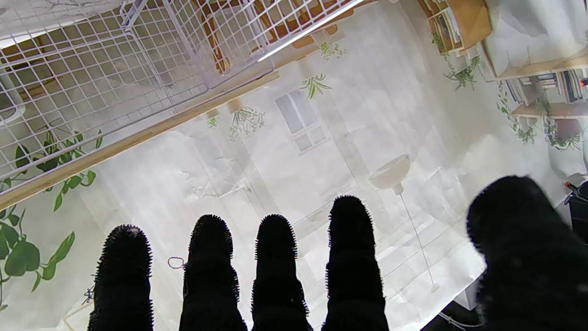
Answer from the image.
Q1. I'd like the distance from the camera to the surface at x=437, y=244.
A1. 90.2 cm

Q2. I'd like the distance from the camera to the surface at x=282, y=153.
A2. 75.3 cm

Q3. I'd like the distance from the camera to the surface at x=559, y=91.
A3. 120.9 cm

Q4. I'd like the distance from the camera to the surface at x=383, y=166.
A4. 84.7 cm

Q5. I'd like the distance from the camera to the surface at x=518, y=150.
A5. 109.0 cm

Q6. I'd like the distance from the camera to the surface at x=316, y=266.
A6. 76.3 cm

